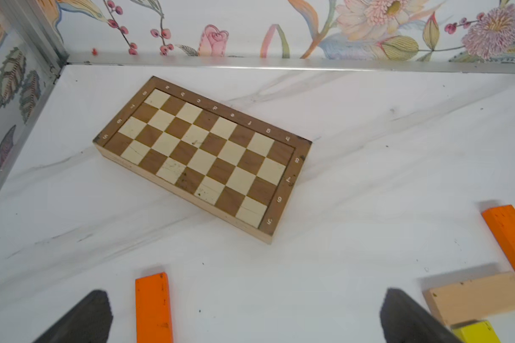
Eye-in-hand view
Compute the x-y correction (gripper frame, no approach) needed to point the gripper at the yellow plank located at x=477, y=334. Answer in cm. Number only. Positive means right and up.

20, -16

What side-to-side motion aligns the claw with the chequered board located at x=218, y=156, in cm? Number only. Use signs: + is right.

-3

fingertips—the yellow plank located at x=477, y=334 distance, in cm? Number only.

28

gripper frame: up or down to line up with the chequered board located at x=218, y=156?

down

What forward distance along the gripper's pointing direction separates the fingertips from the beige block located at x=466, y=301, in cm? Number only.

11

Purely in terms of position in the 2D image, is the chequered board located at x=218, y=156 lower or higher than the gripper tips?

higher

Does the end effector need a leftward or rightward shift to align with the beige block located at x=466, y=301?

right

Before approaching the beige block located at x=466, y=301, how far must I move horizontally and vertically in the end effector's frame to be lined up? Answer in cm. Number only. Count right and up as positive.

20, -15

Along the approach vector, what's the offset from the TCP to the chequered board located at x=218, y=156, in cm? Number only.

23

